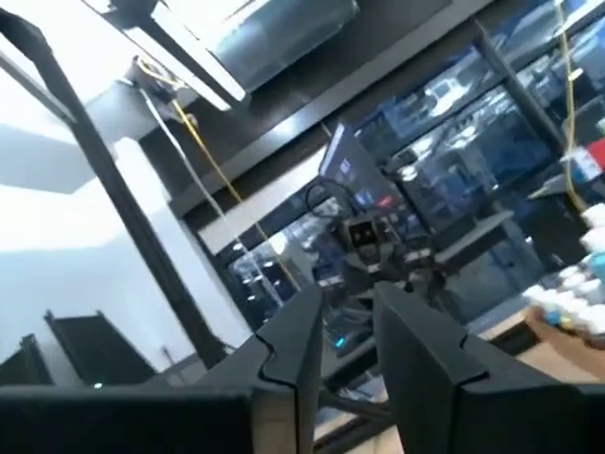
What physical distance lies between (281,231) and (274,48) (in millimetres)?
1648

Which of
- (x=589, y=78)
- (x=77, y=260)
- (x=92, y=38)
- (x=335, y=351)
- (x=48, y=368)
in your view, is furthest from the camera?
(x=589, y=78)

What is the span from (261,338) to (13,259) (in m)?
2.80

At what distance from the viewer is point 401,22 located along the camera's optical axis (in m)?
3.68

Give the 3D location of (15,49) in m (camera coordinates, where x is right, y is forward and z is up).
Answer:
(-0.587, 0.840, 0.362)

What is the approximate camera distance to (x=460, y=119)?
3.74 meters

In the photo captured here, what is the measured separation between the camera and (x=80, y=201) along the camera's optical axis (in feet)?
9.58

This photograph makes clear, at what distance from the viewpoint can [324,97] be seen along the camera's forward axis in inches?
149.35

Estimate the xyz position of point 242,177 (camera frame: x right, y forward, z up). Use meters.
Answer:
(-0.573, 3.955, 0.479)

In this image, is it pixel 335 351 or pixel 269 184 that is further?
pixel 269 184

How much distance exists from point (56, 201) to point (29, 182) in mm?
203

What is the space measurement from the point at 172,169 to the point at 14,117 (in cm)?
151.1

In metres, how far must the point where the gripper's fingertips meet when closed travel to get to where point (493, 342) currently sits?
0.73

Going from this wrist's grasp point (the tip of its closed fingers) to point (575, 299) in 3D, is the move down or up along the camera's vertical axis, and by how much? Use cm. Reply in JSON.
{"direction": "down", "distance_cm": 6.9}

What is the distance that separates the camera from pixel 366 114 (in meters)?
3.98

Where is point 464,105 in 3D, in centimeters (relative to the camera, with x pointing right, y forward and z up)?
(150.6, 373.6, 112.9)

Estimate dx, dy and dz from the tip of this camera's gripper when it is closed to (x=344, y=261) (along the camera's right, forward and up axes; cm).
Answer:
(4.9, 48.8, -3.2)

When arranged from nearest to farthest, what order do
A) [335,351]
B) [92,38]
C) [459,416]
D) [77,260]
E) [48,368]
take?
[459,416] → [335,351] → [48,368] → [92,38] → [77,260]

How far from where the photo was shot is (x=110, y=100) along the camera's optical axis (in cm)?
291.3

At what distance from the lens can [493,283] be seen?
3.56m

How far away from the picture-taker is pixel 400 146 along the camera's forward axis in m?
3.90

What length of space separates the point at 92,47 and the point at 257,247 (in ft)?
7.21

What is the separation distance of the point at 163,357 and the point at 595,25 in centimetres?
443.9

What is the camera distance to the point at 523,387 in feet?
0.16

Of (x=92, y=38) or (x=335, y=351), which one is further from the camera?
(x=92, y=38)

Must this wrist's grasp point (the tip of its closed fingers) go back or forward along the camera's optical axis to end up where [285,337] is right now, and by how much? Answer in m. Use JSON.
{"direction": "back", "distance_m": 0.036}

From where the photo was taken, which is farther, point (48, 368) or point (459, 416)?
point (48, 368)
